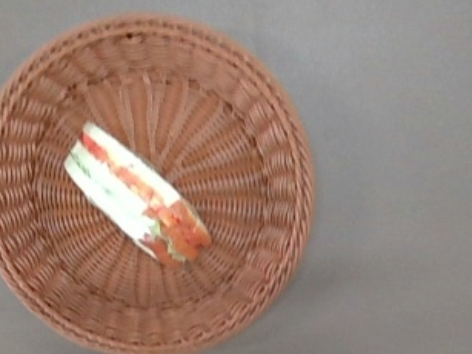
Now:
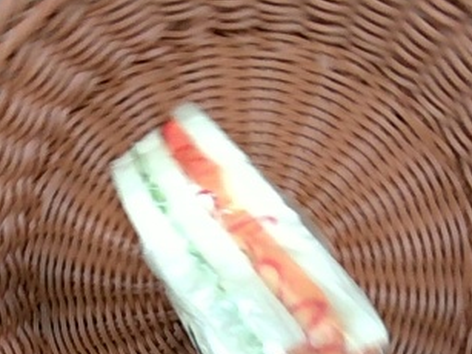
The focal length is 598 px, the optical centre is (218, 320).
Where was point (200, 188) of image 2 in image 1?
[101, 161]
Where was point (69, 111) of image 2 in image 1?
[35, 144]
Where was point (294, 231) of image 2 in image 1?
[140, 167]
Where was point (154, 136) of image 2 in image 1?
[78, 143]
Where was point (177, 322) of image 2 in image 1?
[121, 229]
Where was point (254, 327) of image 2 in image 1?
[130, 209]
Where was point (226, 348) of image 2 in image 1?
[123, 221]
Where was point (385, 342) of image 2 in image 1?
[179, 198]
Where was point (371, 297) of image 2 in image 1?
[211, 186]
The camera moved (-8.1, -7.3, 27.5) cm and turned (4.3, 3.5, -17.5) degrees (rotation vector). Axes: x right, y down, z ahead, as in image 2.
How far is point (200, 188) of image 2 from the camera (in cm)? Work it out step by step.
In image 1: (101, 161)
Lens distortion: small
Without the rotation = (101, 161) rotated by (-4.3, -3.5, 17.5) degrees = (112, 173)
Parallax in x = 112 − 200 = -88 px
Pixels from centre = 112 − 218 = -106 px
Depth = (focal length × move right − pixels from centre × move ahead) ÷ parallax = (598 × (-8.1) − (-106) × 27.5) ÷ (-88) = (-4843.8 − (-2915)) ÷ (-88) = -1928.8 ÷ (-88) = 21.9 cm
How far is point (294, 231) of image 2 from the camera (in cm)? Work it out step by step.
In image 1: (140, 167)
Lens distortion: small
Without the rotation = (140, 167) rotated by (-4.3, -3.5, 17.5) degrees = (147, 191)
Parallax in x = 147 − 294 = -147 px
Pixels from centre = 147 − 218 = -71 px
Depth = (focal length × move right − pixels from centre × move ahead) ÷ parallax = (598 × (-8.1) − (-71) × 27.5) ÷ (-147) = (-4843.8 − (-1952.5)) ÷ (-147) = -2891.3 ÷ (-147) = 19.7 cm
